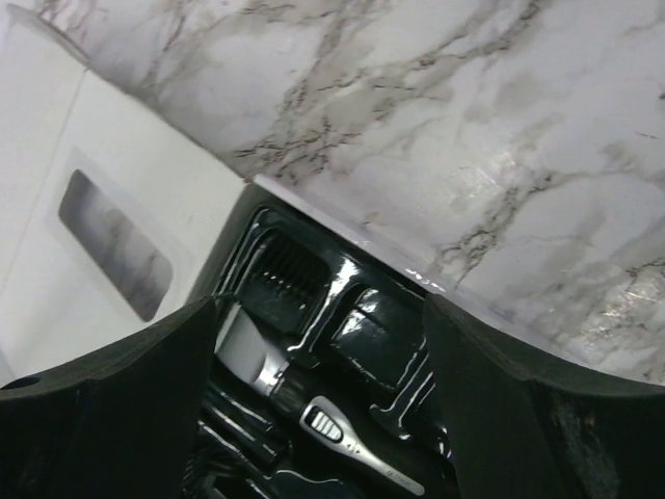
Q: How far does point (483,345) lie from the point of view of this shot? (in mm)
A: 94 mm
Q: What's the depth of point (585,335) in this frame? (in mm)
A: 223 mm
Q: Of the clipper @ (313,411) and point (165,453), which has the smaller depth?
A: Point (165,453)
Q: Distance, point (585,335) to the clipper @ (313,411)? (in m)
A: 0.156 m
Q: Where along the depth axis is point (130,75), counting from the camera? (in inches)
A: 13.1 in
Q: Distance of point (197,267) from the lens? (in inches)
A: 9.6 in
